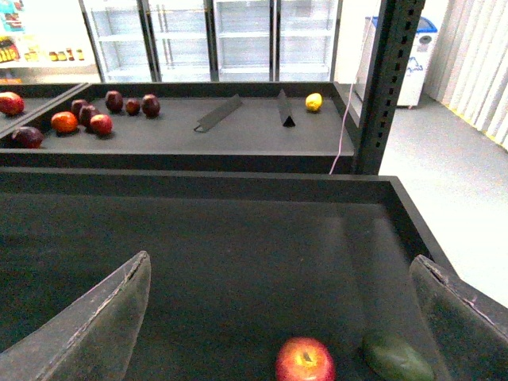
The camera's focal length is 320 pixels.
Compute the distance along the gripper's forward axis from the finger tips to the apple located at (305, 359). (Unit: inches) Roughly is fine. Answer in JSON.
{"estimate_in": 7}
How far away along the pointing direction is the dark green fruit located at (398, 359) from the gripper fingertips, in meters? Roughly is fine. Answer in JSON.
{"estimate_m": 0.18}
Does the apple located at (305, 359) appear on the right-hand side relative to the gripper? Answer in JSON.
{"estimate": true}
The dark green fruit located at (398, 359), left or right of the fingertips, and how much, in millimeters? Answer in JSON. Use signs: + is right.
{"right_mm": 188}
